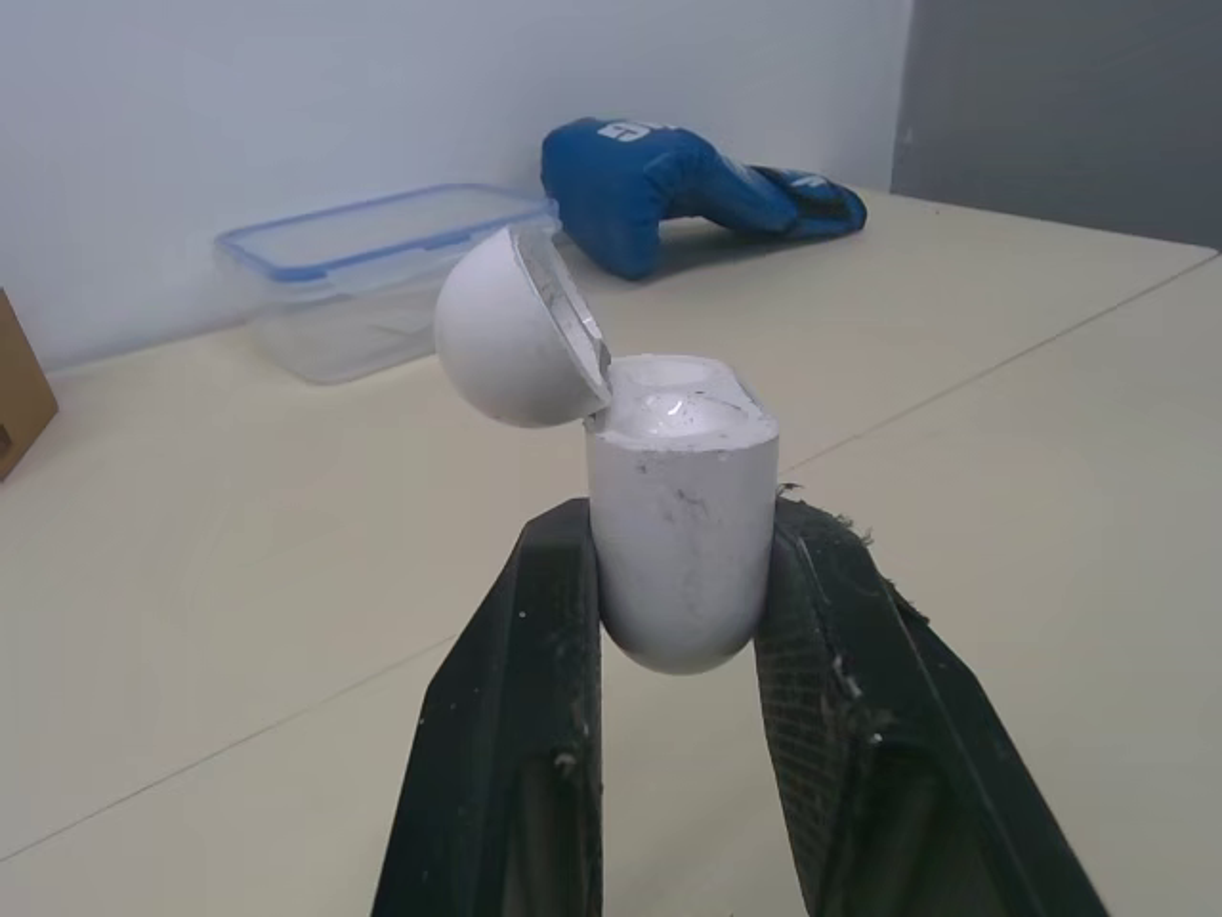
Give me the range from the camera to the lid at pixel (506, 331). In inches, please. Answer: 2.9
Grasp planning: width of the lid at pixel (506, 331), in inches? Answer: 0.6
